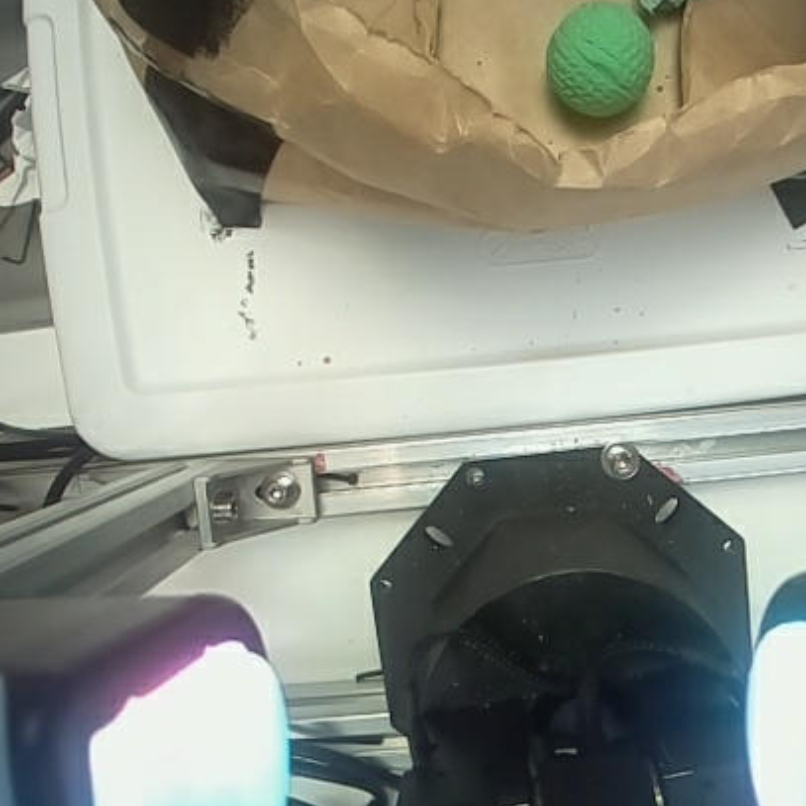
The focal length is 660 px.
**camera frame: the location of the white tray at [317, 327] relative to the green ball at [599, 60], as left/right, up/down, forward/back distances?**
Left 11 centimetres, down 10 centimetres, forward 3 centimetres

**Is the green ball narrow enough for a parallel gripper with a 5.1 centimetres stroke? (yes/no)**
Yes

